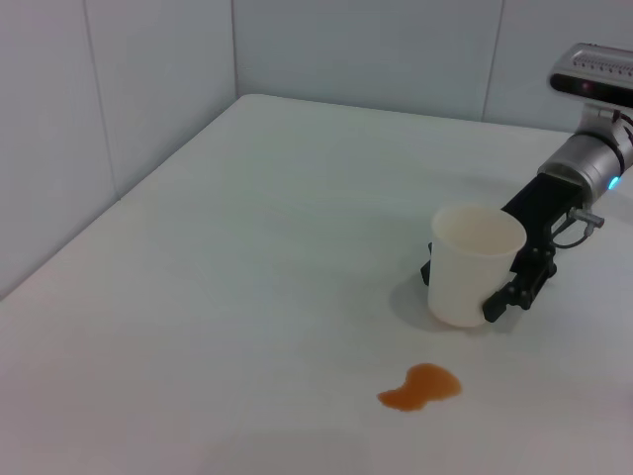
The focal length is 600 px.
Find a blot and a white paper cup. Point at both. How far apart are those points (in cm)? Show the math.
Blot: at (429, 381), depth ≈ 44.1 cm
White paper cup: at (478, 239), depth ≈ 49.1 cm
Difference across the image ≈ 11.5 cm
Depth difference = 49.1 - 44.1 = 5.0 cm
Straight-line distance = sqrt(difference across the image^2 + depth difference^2) = sqrt(11.5^2 + 5.0^2) = 12.5 cm
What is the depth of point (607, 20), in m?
0.75
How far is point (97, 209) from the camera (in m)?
0.60
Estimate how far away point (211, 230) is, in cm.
59.7
